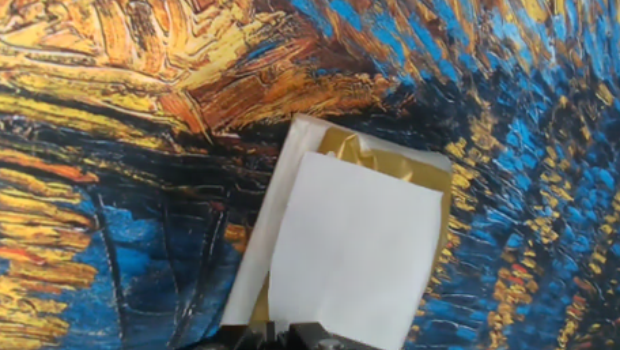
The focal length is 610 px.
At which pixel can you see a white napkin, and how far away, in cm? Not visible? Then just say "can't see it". <354, 249>, 23.5 centimeters
